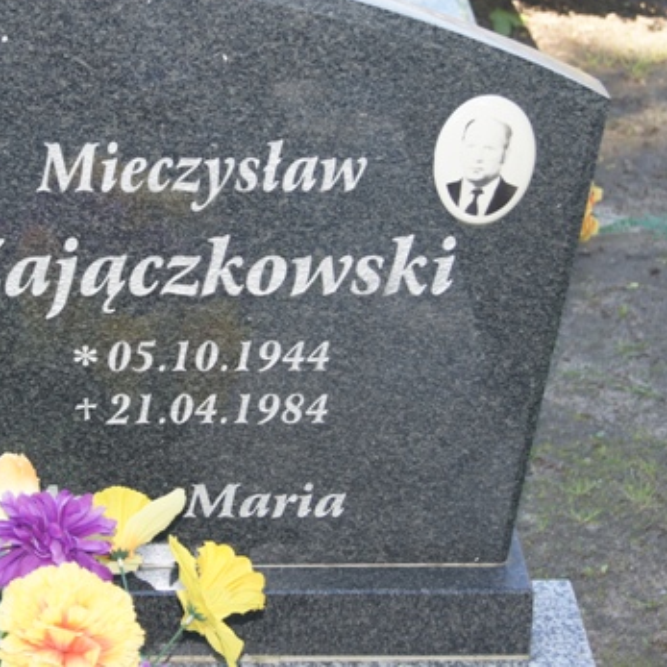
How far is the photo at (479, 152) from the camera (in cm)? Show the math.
Edges: (484, 95), (484, 224)
Physical span ≈ 11.7 cm
Span in the image = 224 - 95 = 129 px
Focal length ≈ 2290 px
Distance = focal length × physical span / span in the image = 2290 × 11.7 / 129 = 207.7 cm
